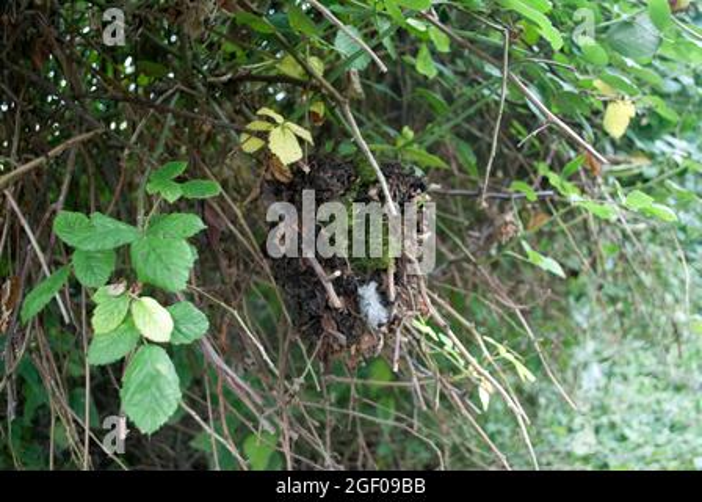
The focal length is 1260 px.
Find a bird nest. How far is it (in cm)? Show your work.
Location: (348, 280)
Edge pixels: (339, 160), (354, 364)
Size in pixels = √((354 - 339)² + (364 - 160)²) = 205 px
Actual size ≈ 15.0 cm
Depth = focal length × actual size / size in pixels = 1260 × 15.0 / 205 = 92.2 cm
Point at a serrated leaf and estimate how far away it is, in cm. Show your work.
Location: (93, 231)
Edge pixels: (54, 226), (138, 236)
Size in pixels = √((138 - 54)² + (236 - 226)²) = 85 px
Actual size ≈ 5.1 cm
Depth = focal length × actual size / size in pixels = 1260 × 5.1 / 85 = 75.6 cm
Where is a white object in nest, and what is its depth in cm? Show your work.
Location: (372, 306)
Edge pixels: (365, 284), (378, 327)
Size in pixels = √((378 - 365)² + (327 - 284)²) = 45 px
Actual size ≈ 3.2 cm
Depth = focal length × actual size / size in pixels = 1260 × 3.2 / 45 = 89.6 cm
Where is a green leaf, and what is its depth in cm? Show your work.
Location: (151, 389)
Edge pixels: (148, 433), (152, 345)
Size in pixels = √((152 - 148)² + (433 - 345)²) = 88 px
Actual size ≈ 4.9 cm
Depth = focal length × actual size / size in pixels = 1260 × 4.9 / 88 = 70.2 cm
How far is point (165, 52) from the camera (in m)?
1.020
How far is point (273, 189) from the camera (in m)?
0.950
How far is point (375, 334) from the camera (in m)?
0.920
